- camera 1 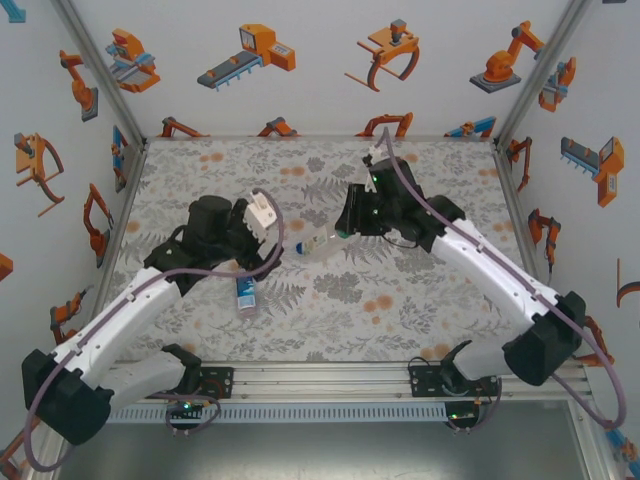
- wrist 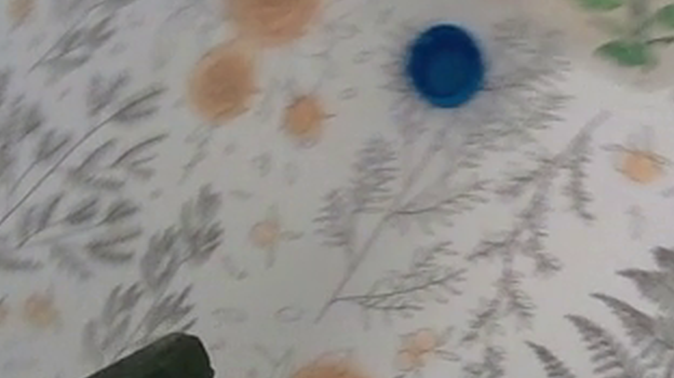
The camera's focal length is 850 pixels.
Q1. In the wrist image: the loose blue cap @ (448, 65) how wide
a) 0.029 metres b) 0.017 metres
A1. a

